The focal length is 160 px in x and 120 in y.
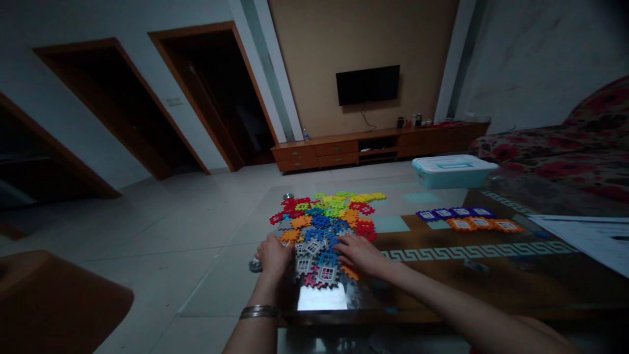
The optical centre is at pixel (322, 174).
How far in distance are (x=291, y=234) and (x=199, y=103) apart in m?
2.513

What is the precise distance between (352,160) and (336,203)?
4.808ft

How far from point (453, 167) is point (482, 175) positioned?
121mm

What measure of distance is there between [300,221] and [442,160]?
69.7 cm

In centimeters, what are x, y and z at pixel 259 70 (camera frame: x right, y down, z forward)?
(-66.1, -145.4, 163.6)

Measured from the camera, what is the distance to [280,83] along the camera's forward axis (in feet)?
5.746

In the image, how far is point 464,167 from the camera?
615mm

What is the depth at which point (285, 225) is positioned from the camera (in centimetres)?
52.9

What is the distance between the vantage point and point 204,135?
87.99 inches

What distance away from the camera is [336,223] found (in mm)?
503

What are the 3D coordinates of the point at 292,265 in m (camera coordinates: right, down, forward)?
(-0.073, 0.293, 0.377)

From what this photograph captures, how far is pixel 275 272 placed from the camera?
0.311 m

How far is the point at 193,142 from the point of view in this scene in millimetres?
2342

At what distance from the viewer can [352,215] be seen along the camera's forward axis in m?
0.534

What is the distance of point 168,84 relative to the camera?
184.1 centimetres

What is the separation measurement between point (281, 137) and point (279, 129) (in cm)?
14.2

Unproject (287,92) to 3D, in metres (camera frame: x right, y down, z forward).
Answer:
(-0.410, -1.272, 1.823)

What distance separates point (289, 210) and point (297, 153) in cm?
137.5
